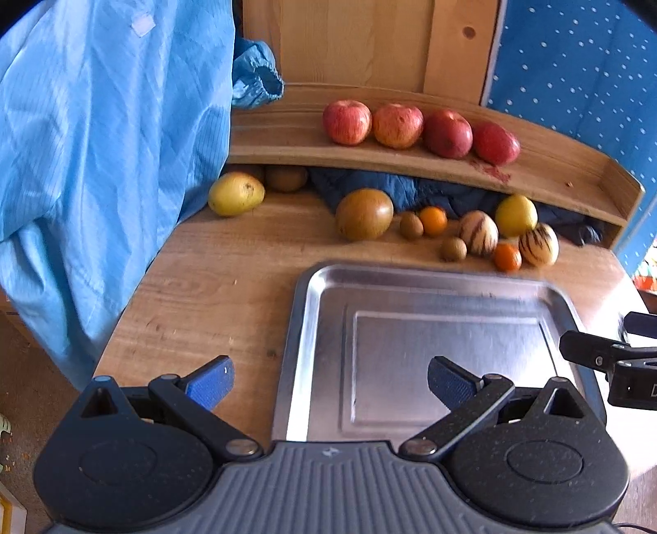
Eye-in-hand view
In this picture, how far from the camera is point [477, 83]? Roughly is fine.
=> The depth is 13 in.
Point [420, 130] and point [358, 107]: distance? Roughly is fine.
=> Around 3 in.
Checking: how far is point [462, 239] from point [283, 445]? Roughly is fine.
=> Around 13 in, point to point.
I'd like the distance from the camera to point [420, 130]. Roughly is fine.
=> It's roughly 13 in from the lens.
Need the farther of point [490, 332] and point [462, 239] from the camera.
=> Point [462, 239] is more distant.
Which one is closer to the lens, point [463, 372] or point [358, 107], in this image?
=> It looks like point [463, 372] is nearer.
